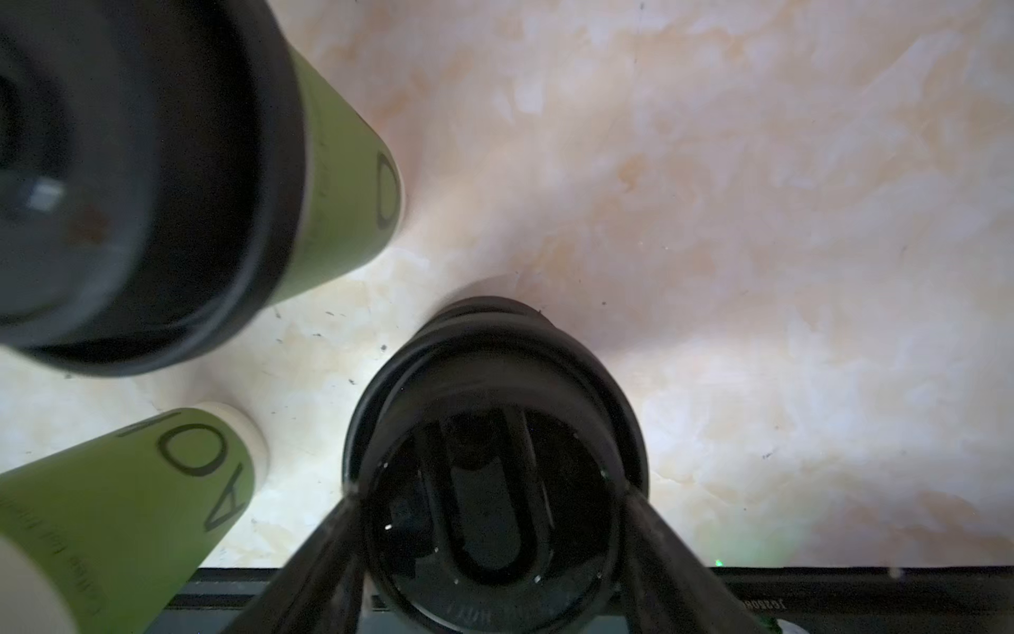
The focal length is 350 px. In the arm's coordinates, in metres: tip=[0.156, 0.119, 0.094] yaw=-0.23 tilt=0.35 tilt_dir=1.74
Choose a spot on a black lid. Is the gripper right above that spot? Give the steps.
Black lid: pixel (153, 161)
Going straight down, the gripper lands at: (512, 380)
Offset right in the picture ~ -0.045 m
Offset up in the picture ~ 0.075 m
Picture right, in the arm's axes = (cos(yaw), sin(yaw)) = (cos(-0.23), sin(-0.23)) = (0.974, -0.228)
Picture up, in the arm's axes = (-sin(yaw), cos(yaw)) = (0.228, 0.974)
Move = offset right * picture right + offset up * picture up = -0.045 * (0.974, -0.228) + 0.075 * (0.228, 0.974) = (-0.027, 0.083) m
Target = tip + move = (0.156, 0.119) + (-0.027, 0.083) = (0.129, 0.202) m
Distance to move = sqrt((-0.027)**2 + 0.083**2) = 0.087 m
Lined up (within 0.02 m)? 0.087 >= 0.02, so no
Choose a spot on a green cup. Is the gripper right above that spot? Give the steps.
Green cup: pixel (118, 513)
Going straight down, the gripper lands at: (512, 380)
Offset right in the picture ~ -0.136 m
Offset up in the picture ~ -0.027 m
Picture right, in the arm's axes = (cos(yaw), sin(yaw)) = (cos(-0.23), sin(-0.23)) = (0.974, -0.228)
Picture up, in the arm's axes = (-sin(yaw), cos(yaw)) = (0.228, 0.974)
Move = offset right * picture right + offset up * picture up = -0.136 * (0.974, -0.228) + (-0.027) * (0.228, 0.974) = (-0.139, 0.005) m
Target = tip + move = (0.156, 0.119) + (-0.139, 0.005) = (0.017, 0.124) m
Distance to move = sqrt((-0.139)**2 + 0.005**2) = 0.139 m
Lined up (within 0.02 m)? 0.139 >= 0.02, so no
